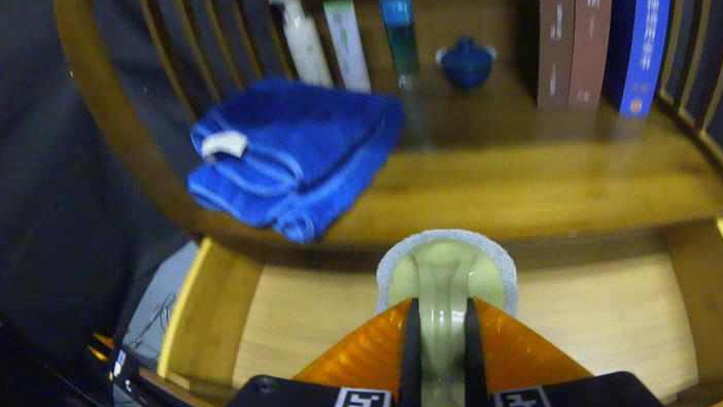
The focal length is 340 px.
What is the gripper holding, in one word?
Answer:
Brush
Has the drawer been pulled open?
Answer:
Yes, the drawer is open.
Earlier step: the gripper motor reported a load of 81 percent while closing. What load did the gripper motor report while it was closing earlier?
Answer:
81 percent
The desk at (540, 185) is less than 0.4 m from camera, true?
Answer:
Yes
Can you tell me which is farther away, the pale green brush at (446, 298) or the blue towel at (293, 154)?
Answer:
blue towel
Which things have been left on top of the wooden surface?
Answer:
Towel, bottles, tube, small pot, books
